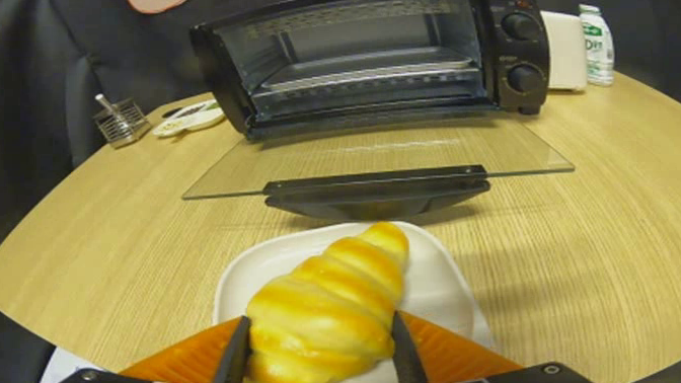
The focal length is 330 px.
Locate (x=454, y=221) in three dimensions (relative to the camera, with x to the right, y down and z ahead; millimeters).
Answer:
(85, 25, 236)

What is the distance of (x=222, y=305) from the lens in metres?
0.188

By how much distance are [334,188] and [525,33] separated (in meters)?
0.249

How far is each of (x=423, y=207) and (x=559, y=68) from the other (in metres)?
0.370

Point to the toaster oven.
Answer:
(374, 58)

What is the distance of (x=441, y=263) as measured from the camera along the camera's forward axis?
196 mm

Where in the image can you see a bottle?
(596, 44)

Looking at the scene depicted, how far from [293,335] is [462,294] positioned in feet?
0.340

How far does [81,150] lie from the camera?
0.793 meters

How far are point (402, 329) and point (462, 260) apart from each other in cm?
9.6

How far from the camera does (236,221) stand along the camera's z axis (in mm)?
281

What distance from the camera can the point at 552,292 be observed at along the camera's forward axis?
0.552 ft

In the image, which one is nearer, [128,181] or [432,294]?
[432,294]

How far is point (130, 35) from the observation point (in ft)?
2.416

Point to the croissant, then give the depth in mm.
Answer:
(327, 312), 127 mm

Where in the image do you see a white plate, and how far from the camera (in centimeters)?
(448,291), 18.0 centimeters

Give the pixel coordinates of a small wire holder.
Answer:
(122, 122)

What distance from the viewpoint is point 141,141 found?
0.548 meters

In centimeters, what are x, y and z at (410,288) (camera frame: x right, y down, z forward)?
(4.3, 6.6, 18.8)

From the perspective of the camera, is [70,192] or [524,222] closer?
[524,222]

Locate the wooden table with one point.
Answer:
(625, 236)

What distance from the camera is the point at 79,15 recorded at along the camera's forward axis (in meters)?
0.630

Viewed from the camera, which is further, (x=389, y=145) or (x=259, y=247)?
(x=389, y=145)
